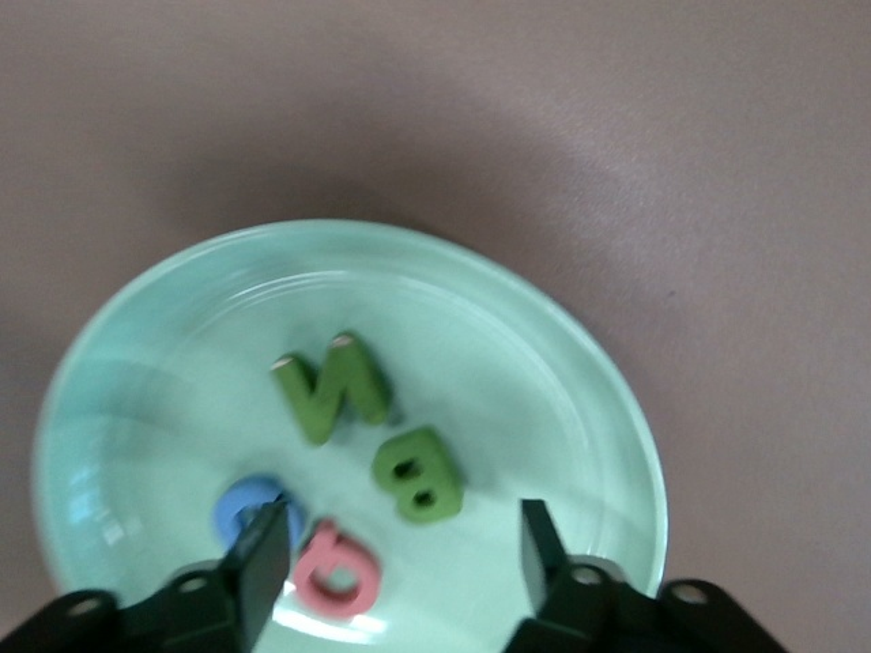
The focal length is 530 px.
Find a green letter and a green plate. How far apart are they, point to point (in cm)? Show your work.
Green letter: pixel (349, 373), depth ~ 16.6 cm
Green plate: pixel (165, 408), depth ~ 17.9 cm
Difference in the image plane ~ 6.7 cm
Depth difference = 17.9 - 16.6 = 1.3 cm
Straight-line distance = sqrt(difference in the image plane**2 + depth difference**2) = sqrt(6.7**2 + 1.3**2) = 6.8 cm
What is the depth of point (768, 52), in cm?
14.4
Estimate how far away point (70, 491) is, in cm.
17.3
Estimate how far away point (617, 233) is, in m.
0.16
